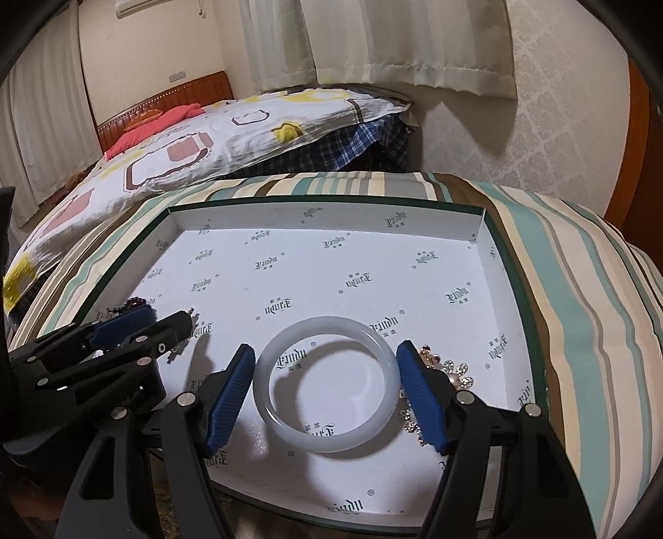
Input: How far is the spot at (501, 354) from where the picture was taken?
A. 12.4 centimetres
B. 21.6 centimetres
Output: A
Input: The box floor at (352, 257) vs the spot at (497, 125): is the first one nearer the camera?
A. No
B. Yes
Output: B
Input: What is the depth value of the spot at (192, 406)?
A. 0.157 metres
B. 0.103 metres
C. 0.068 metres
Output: C
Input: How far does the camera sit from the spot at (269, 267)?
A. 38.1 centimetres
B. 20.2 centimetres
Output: B
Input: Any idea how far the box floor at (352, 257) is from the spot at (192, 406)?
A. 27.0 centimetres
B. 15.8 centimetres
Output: B
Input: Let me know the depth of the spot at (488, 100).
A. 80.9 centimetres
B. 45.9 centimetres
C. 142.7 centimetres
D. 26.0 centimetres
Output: B
